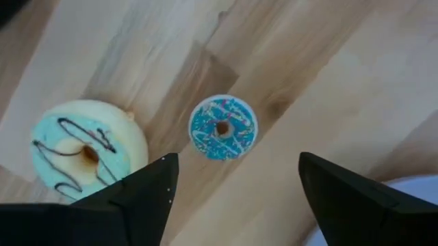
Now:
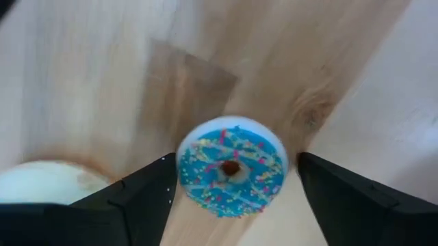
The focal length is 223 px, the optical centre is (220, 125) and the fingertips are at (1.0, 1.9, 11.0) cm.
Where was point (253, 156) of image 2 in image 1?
[239, 118]
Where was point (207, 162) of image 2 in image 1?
[212, 117]
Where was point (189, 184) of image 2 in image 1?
[197, 130]
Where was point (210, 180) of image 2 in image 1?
[210, 131]
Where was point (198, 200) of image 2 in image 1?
[200, 142]
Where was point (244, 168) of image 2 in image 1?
[231, 128]
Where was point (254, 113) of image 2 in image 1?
[244, 98]
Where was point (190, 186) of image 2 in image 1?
[197, 131]
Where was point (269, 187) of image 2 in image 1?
[244, 140]
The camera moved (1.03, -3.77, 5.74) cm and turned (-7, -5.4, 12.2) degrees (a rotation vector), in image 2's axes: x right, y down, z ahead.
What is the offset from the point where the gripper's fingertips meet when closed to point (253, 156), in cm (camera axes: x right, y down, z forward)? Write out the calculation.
In image 1: (239, 118)
Lens distortion: small
Without the rotation = (239, 118) rotated by (7, 5.4, -12.2) degrees = (256, 84)
Disparity in y = 84 − 156 = -72 px
Pixels from centre = 84 − 125 = -41 px
Depth = (focal length × move down − pixels from centre × move ahead) ÷ disparity = (223 × (-3.77) − (-41) × 5.74) ÷ (-72) = (-840.71 − (-235.34)) ÷ (-72) = -605.37 ÷ (-72) = 8.4 cm
Right of the camera = (x − centre x) × depth ÷ focal length = (253 − 220) × 8.4 ÷ 223 = 1.2 cm
Down from the camera = (y − centre y) × depth ÷ focal length = (156 − 125) × 8.4 ÷ 223 = 1.2 cm
From the fingertips = (right, down, depth) − fingertips = (1.2, 1.2, 8.4) − (1.0, 1.9, 11.0) = (0.2, -0.7, -2.6) cm
Would closing now pinch that exact spot? maybe
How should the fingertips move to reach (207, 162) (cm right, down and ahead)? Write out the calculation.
In image 1: (212, 117)
Lens distortion: small
Without the rotation = (212, 117) rotated by (7, 5.4, -12.2) degrees = (228, 89)
Disparity in y = 89 − 162 = -73 px
Pixels from centre = 89 − 125 = -36 px
Depth = (focal length × move down − pixels from centre × move ahead) ÷ disparity = (223 × (-3.77) − (-36) × 5.74) ÷ (-73) = (-840.71 − (-206.64)) ÷ (-73) = -634.07 ÷ (-73) = 8.7 cm
Right of the camera = (x − centre x) × depth ÷ focal length = (207 − 220) × 8.7 ÷ 223 = -0.5 cm
Down from the camera = (y − centre y) × depth ÷ focal length = (162 − 125) × 8.7 ÷ 223 = 1.4 cm
From the fingertips = (right, down, depth) − fingertips = (-0.5, 1.4, 8.7) − (1.0, 1.9, 11.0) = (-1.5, -0.5, -2.3) cm
Would closing now pinch that exact spot? maybe
